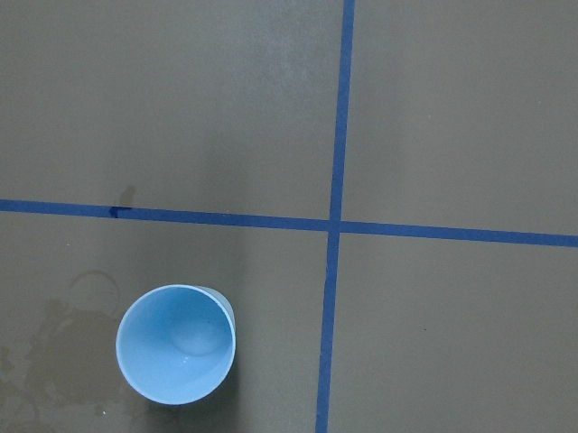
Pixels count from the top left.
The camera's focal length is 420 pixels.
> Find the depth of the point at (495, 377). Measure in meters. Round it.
0.35 meters
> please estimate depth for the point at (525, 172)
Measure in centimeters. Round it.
37 centimeters
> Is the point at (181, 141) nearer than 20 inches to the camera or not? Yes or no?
yes
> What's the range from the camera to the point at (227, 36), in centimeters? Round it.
37 centimeters
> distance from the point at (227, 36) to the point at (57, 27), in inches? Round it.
6 inches
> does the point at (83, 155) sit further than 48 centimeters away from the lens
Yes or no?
no
